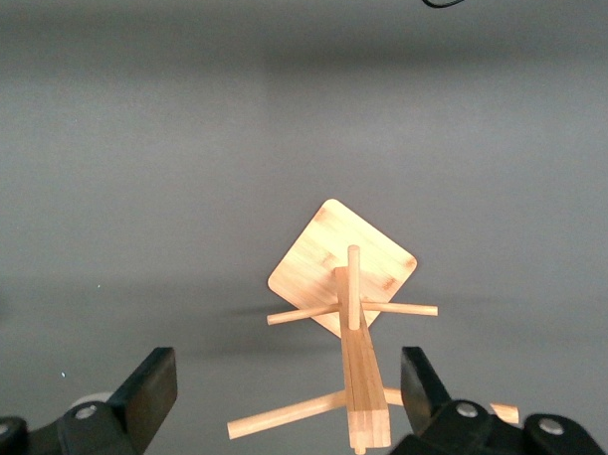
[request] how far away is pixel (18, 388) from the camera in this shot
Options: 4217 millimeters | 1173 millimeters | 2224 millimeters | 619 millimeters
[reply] 619 millimeters
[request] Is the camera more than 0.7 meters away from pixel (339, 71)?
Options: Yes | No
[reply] No
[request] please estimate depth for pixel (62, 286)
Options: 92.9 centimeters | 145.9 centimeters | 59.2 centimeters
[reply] 59.2 centimeters
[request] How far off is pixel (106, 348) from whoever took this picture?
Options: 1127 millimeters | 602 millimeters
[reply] 602 millimeters
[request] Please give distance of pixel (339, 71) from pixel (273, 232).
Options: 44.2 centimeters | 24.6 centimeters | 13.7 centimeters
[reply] 24.6 centimeters
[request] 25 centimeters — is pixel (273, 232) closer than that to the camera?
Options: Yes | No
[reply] No
